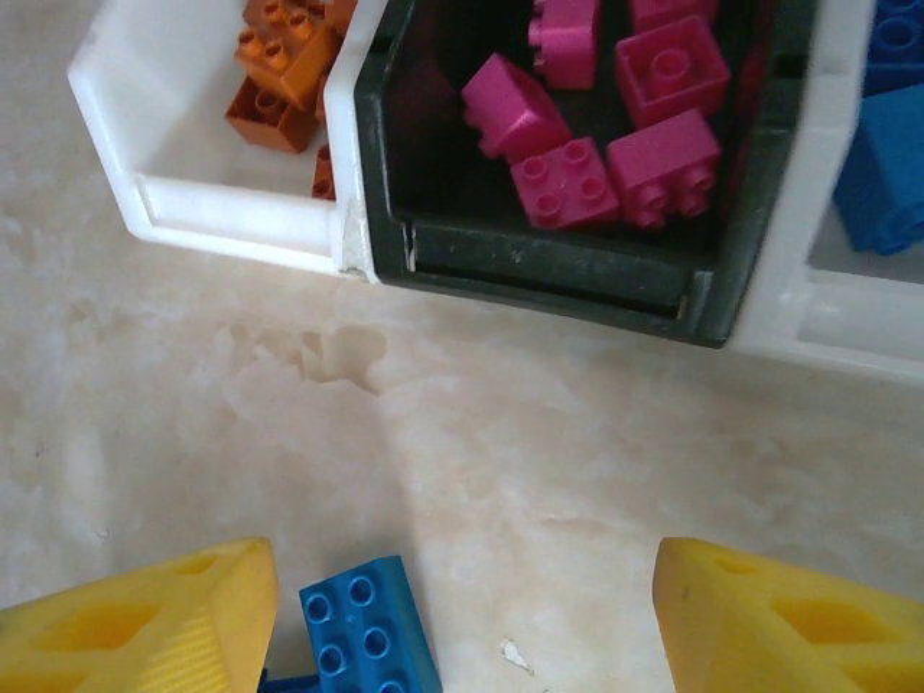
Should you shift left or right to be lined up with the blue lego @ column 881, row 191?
That's right.
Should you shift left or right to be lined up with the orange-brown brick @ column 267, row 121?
That's left.
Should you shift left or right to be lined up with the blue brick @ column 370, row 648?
That's left.
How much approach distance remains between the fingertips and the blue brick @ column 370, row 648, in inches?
Something like 2.0 in.
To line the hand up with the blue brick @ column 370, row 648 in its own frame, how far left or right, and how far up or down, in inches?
Go 1.2 in to the left and 3.5 in down.
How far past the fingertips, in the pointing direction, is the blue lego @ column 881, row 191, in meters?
0.104 m ahead.
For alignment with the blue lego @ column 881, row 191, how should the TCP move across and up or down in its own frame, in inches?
To line the gripper up with the blue lego @ column 881, row 191 in its own frame, it should move 5.0 in to the right and 1.7 in up.
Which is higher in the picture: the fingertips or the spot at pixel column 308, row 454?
In the picture, the spot at pixel column 308, row 454 appears higher than the fingertips.
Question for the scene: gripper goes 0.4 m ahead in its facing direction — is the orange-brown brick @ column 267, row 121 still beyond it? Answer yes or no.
no
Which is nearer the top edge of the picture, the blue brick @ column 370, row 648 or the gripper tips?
The gripper tips are nearer the top of the picture than the blue brick @ column 370, row 648.
